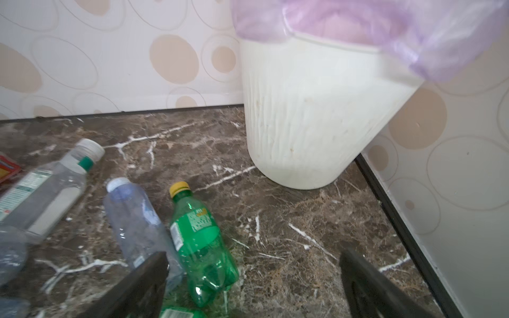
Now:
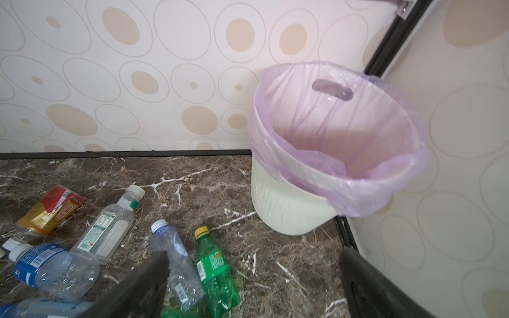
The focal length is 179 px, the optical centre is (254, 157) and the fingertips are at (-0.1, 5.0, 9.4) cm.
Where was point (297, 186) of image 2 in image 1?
[318, 36]
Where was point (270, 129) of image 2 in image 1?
out of view
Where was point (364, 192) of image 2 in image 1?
out of view
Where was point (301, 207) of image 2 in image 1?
[323, 105]
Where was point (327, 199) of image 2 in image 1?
[379, 51]
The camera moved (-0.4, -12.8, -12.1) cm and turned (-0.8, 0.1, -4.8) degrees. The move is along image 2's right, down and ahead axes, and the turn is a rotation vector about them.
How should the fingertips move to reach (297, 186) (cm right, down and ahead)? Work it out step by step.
In image 1: (318, 36)
Lens distortion: small
With the camera's turn undone = (318, 36) rotated by (0.8, -0.1, 4.8) degrees = (328, 38)
Shift in y = 38 - 186 = -148 px
Pixels from centre = 38 - 157 = -119 px
Depth = (focal length * move down - pixels from centre * move ahead) / shift = (179 * (-12.8) - (-119) * (-12.1)) / (-148) = (-2291.2 - 1439.9) / (-148) = -3731.1 / (-148) = 25.2 cm
Right of the camera ~ 6.2 cm
Down from the camera ~ 3.9 cm
From the fingertips = (right, down, depth) - fingertips = (6.2, 3.9, 25.2) - (-0.1, 5.0, 9.4) = (6.3, -1.1, 15.8) cm
Between the fingers? no
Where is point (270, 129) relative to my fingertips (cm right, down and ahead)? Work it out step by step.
In image 1: out of view, so can't triangulate
Depth by eye ~ 25.0 cm
Right of the camera ~ 2.3 cm
Down from the camera ~ -3.7 cm
From the fingertips = (right, down, depth) - fingertips = (2.3, -3.7, 25.0) - (-0.1, 5.0, 9.4) = (2.4, -8.7, 15.6) cm
Between the fingers? no
